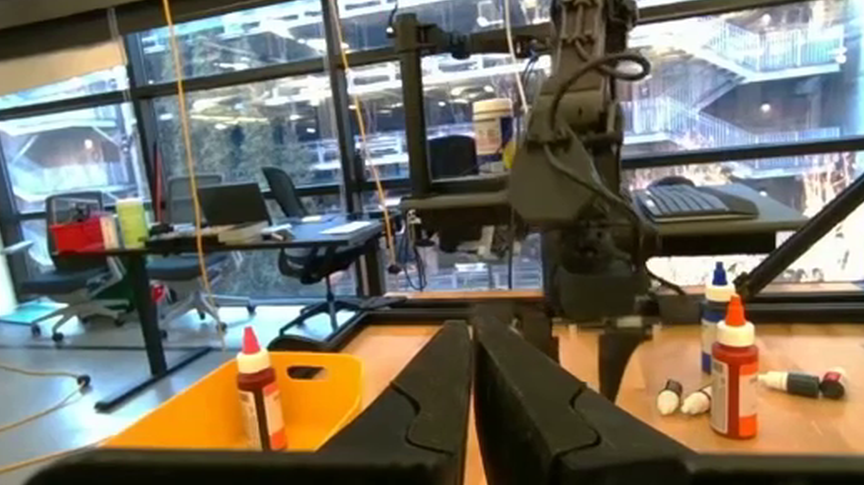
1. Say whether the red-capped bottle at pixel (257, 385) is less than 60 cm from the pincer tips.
yes
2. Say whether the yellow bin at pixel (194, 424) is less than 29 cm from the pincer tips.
no
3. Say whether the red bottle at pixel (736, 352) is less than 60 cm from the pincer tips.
yes
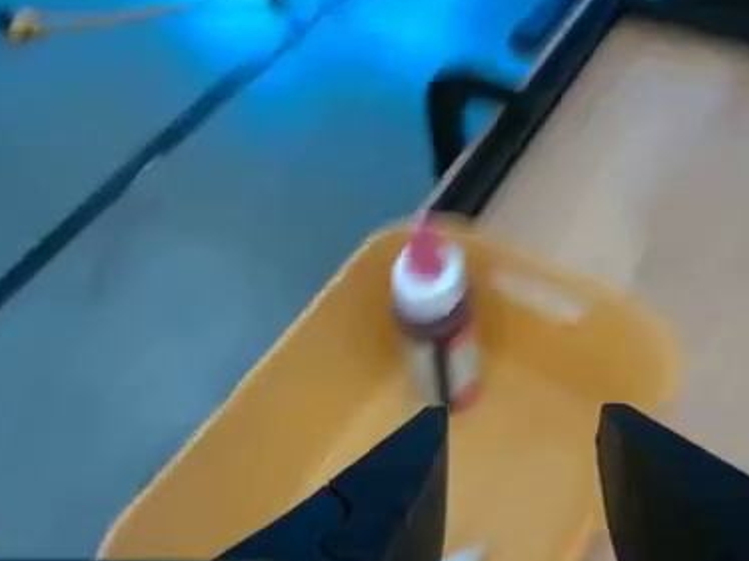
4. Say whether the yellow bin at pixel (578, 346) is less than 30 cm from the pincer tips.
yes
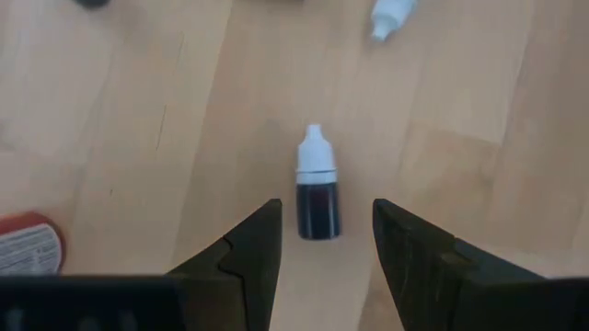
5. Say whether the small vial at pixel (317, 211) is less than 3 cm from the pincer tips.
yes
